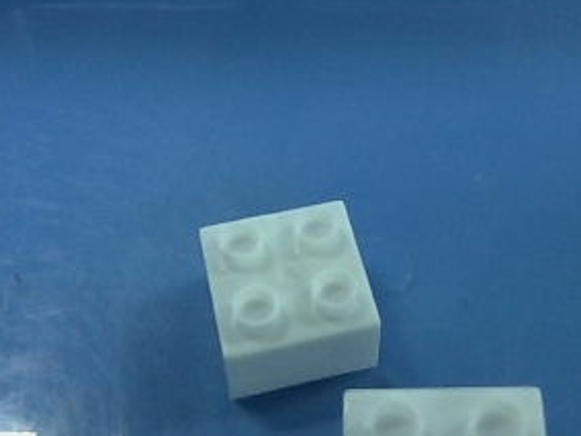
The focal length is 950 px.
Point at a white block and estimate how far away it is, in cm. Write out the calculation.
Position in the image: (295, 310)
Opposite edges: (275, 212), (309, 379)
Size in the image = sqrt((309 - 275)**2 + (379 - 212)**2) = 170 px
Physical size ~ 3.6 cm
Distance from the camera = focal length * physical size / size in the image = 950 * 3.6 / 170 = 20.1 cm
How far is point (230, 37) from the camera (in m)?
0.268
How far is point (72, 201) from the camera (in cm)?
23.0
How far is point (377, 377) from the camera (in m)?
0.205
